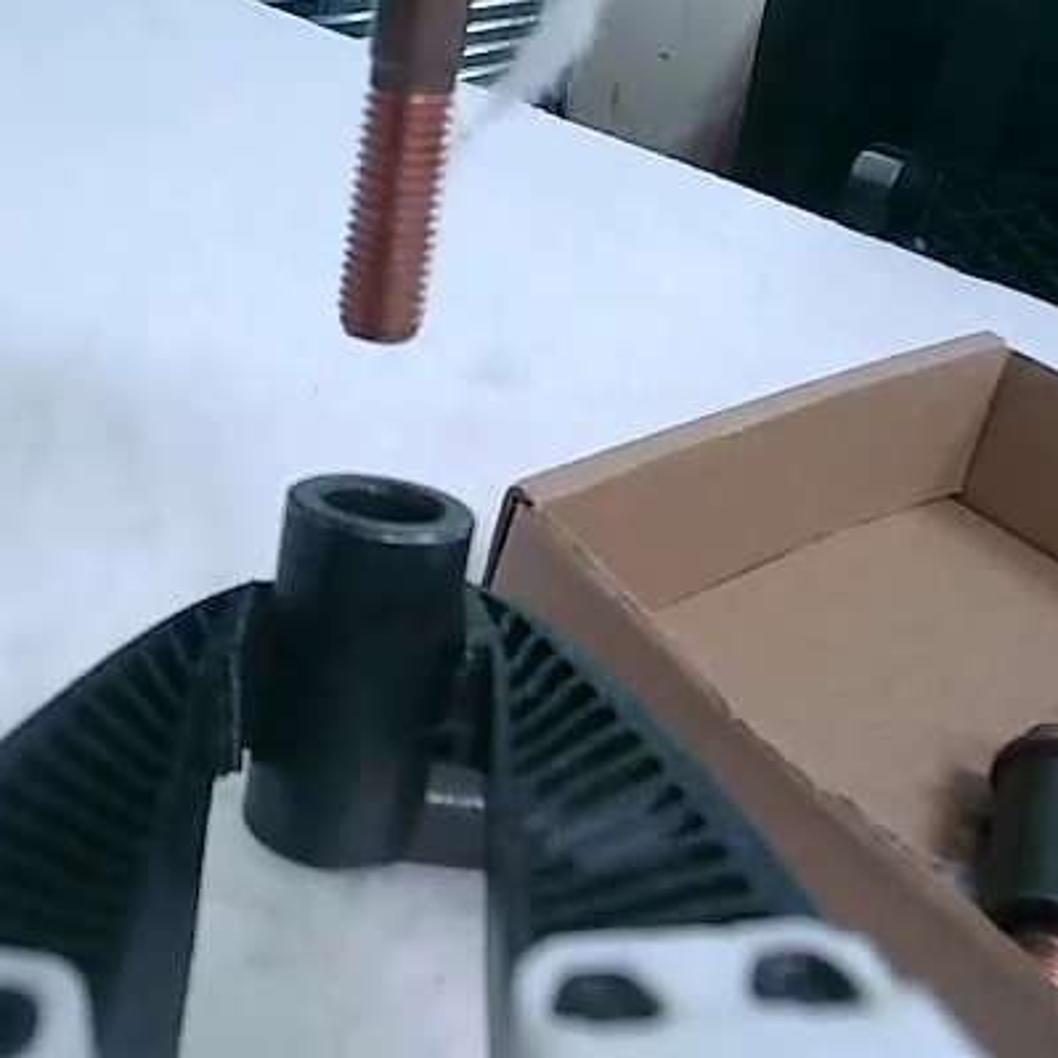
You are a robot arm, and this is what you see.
The black sleeve: how wide? (Unit: metres) Return JSON.
=> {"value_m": 0.02}
Length of the black sleeve? (Unit: metres) Return JSON.
=> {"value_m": 0.04}
Say the depth of the black sleeve. (Unit: metres) Return JSON.
=> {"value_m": 0.12}
